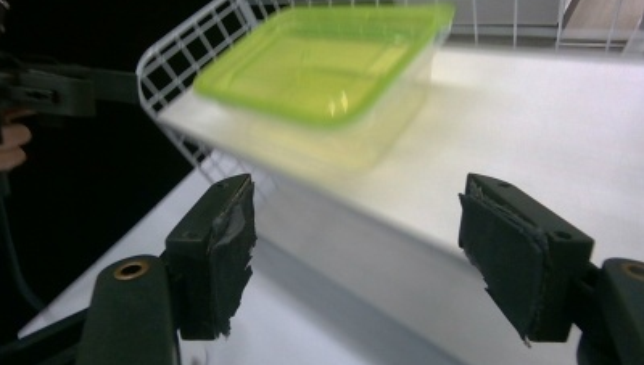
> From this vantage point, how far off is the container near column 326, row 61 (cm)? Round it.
26
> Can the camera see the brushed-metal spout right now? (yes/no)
No.
